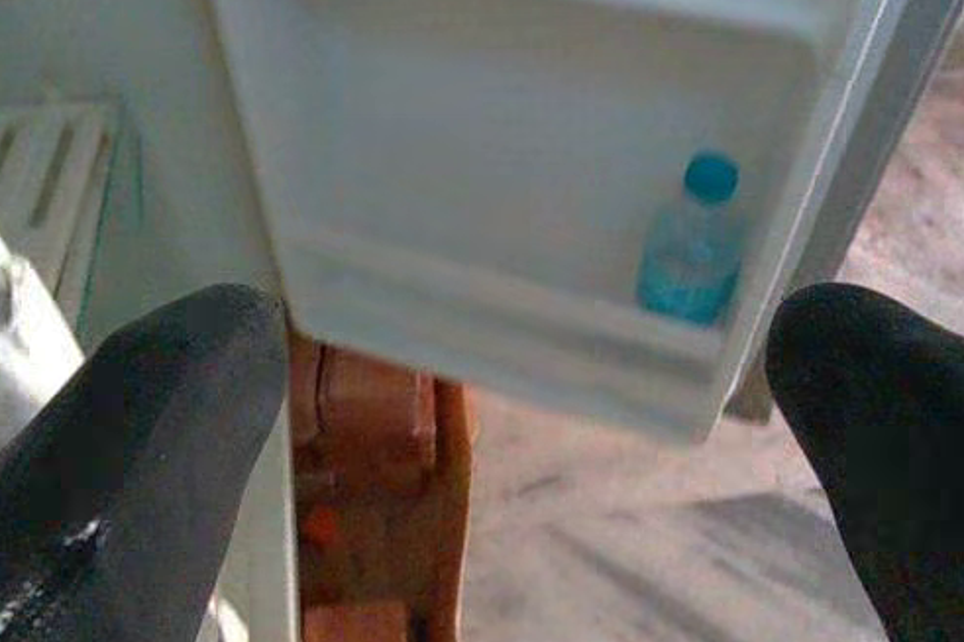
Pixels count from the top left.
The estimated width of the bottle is 2.0in.
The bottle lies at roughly 18.4in from the camera.
